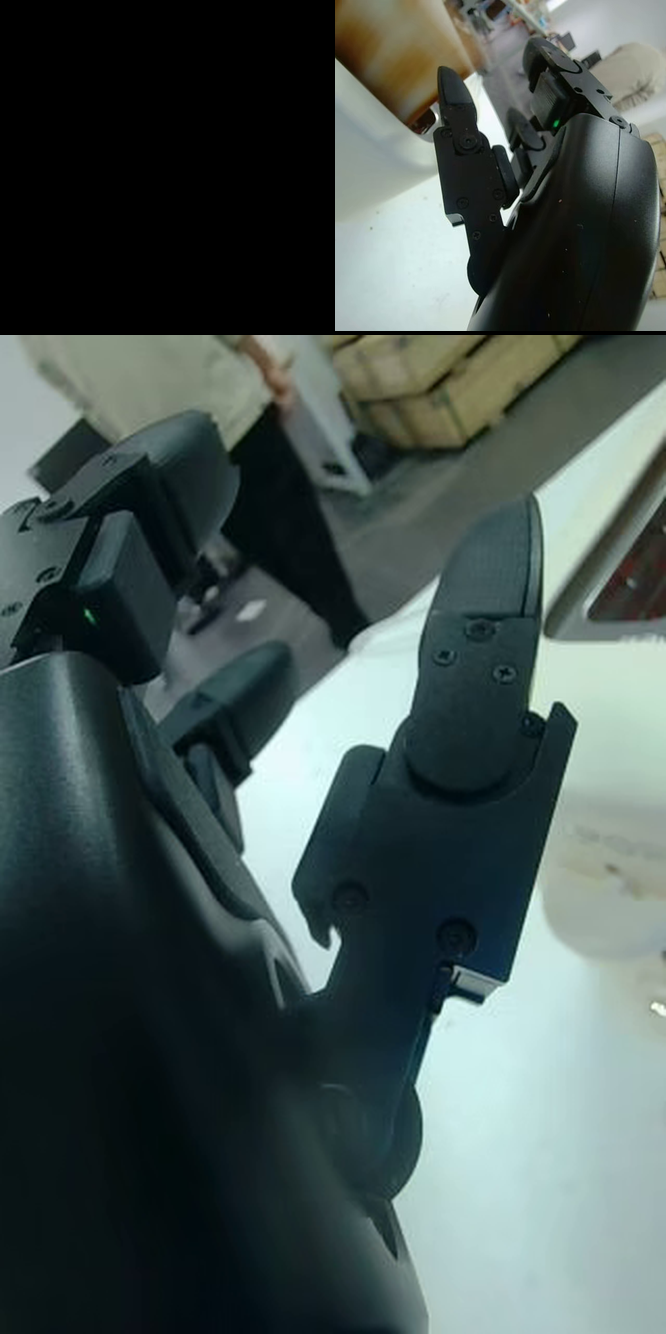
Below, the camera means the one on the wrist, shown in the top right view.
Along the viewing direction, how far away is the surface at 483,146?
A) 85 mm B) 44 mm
A
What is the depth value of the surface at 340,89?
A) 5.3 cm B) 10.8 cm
B
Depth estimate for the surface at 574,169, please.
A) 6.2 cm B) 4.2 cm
A
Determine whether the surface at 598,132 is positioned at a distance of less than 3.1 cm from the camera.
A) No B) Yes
A
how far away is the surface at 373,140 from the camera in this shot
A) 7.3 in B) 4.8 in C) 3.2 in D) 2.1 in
B
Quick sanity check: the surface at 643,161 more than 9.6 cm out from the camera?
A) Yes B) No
B
